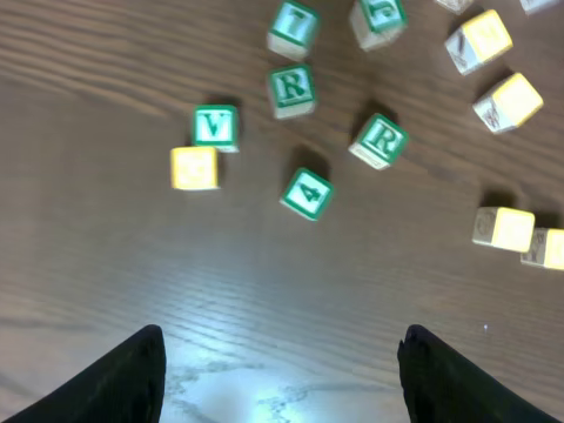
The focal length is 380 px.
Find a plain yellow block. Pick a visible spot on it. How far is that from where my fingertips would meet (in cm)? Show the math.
Where the fingertips would meet: pixel (276, 347), depth ≈ 9.5 cm
Plain yellow block: pixel (195, 159), depth ≈ 28.1 cm
Forward = object depth − fingertip depth = 28.1 − 9.5 = 18.6 cm
Right of the fingertips ≈ -6.1 cm
Down from the fingertips ≈ -7.3 cm
Distance = √(forward² + right² + down²) = √(18.6² + (-6.1)² + (-7.3)²) = 20.9 cm
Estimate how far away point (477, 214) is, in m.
0.319
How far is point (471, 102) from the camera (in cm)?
32.1
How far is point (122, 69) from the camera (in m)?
0.310
